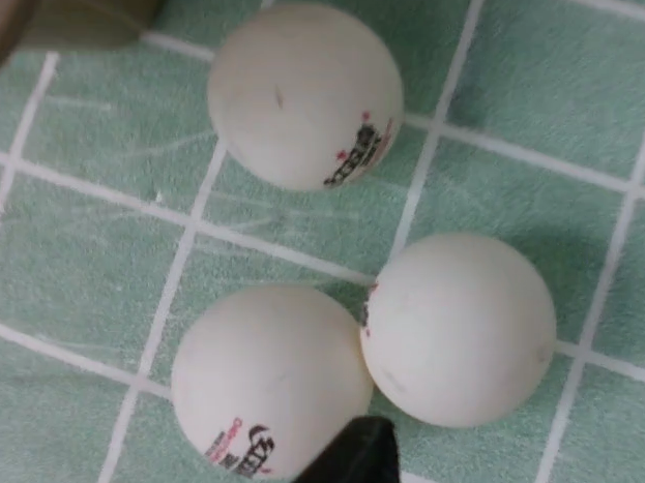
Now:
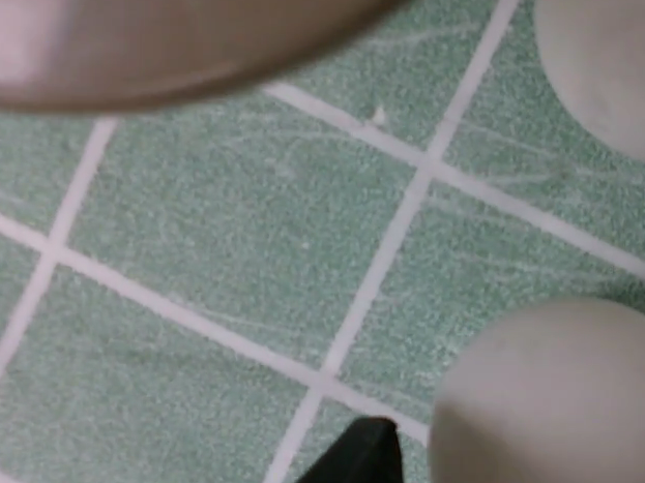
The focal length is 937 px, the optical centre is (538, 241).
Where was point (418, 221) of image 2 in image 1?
[190, 261]
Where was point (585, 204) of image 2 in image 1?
[298, 234]
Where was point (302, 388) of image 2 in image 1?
[125, 387]
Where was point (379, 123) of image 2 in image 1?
[159, 201]
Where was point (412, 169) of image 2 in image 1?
[182, 227]
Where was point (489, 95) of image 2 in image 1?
[226, 173]
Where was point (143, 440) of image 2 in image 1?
[26, 438]
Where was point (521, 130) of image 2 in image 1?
[249, 193]
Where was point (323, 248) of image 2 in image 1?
[132, 289]
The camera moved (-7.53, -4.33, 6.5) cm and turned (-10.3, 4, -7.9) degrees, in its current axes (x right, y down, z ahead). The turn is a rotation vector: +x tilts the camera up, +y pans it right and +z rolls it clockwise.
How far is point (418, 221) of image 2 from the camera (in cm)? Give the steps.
Match in image 1: (190, 261)
Lens distortion: small
Corrected for the turn = (190, 261) rotated by (10.3, -4, 7.9) degrees = (119, 34)
Disparity in x = 119 - 418 = -299 px
Pixels from centre = 119 - 538 = -419 px
Depth = (focal length * move right - pixels from centre * move ahead) / disparity = (937 * (-7.53) - (-419) * 6.5) / (-299) = (-7055.61 - (-2723.5)) / (-299) = -4332.11 / (-299) = 14.5 cm
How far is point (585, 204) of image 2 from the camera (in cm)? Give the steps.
Match in image 1: (298, 234)
Lens distortion: small
Corrected for the turn = (298, 234) rotated by (10.3, -4, 7.9) degrees = (236, 23)
Disparity in x = 236 - 585 = -349 px
Pixels from centre = 236 - 538 = -302 px
Depth = (focal length * move right - pixels from centre * move ahead) / disparity = (937 * (-7.53) - (-302) * 6.5) / (-349) = (-7055.61 - (-1963)) / (-349) = -5092.61 / (-349) = 14.6 cm
